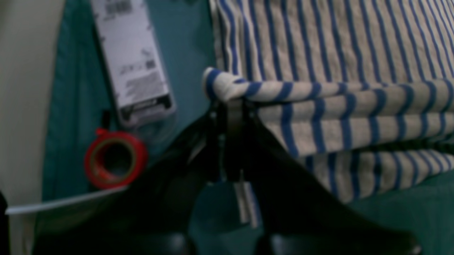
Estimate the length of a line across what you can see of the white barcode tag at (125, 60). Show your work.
Actual span ≈ 4.9 cm
Opposite edges: (106, 66), (159, 52)
Apparent span = √((159 - 106)² + (66 - 52)²) = 55 px
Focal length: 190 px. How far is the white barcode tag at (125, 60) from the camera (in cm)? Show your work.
Depth = focal length · actual span / apparent span = 190 · 4.9 / 55 = 16.9 cm
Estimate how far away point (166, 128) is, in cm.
18.7
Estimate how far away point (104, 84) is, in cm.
18.9
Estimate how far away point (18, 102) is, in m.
0.185
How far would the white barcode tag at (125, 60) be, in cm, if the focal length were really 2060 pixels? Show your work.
Depth = focal length · actual span / apparent span = 2060 · 4.9 / 55 = 183.5 cm
